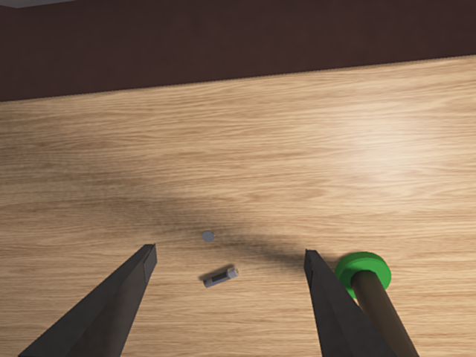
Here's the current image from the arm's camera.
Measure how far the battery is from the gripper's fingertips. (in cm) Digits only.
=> 37.5
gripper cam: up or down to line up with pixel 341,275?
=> down
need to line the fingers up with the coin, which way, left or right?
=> left
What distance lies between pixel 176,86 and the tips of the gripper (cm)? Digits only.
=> 31.0
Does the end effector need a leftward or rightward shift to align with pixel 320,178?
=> right
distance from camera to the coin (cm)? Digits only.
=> 49.9
